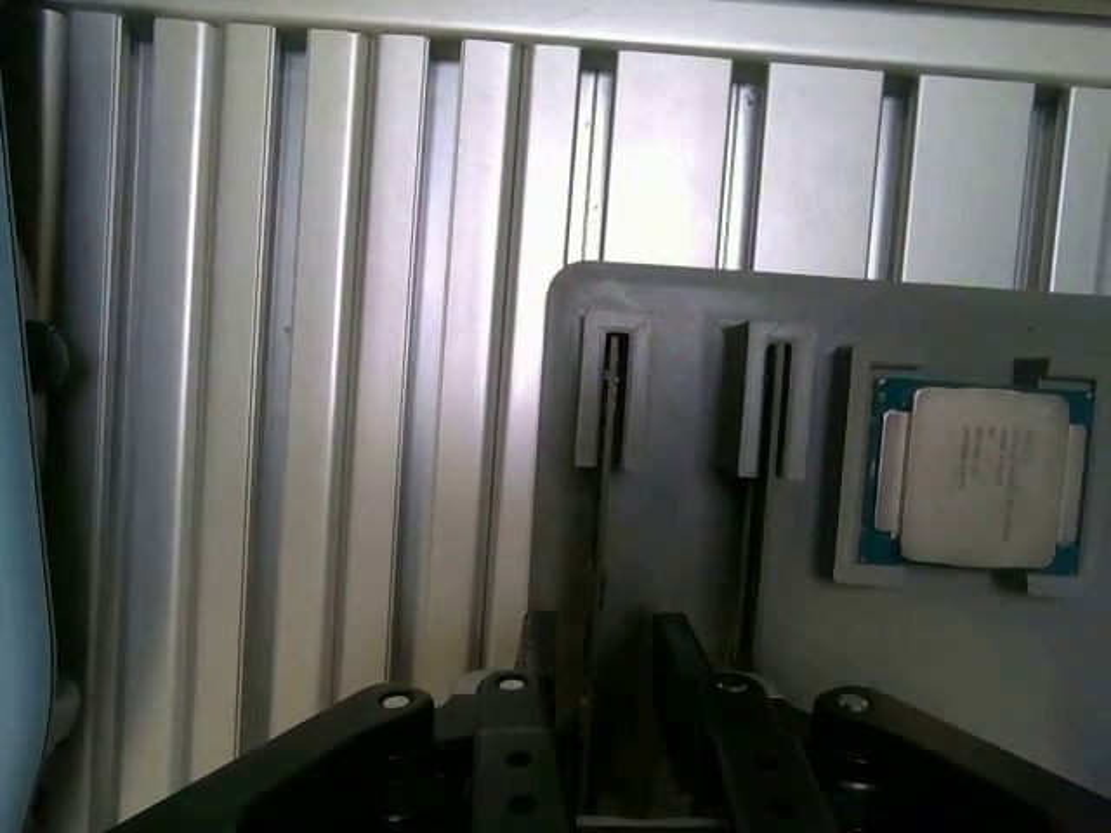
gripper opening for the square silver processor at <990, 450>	37 mm.
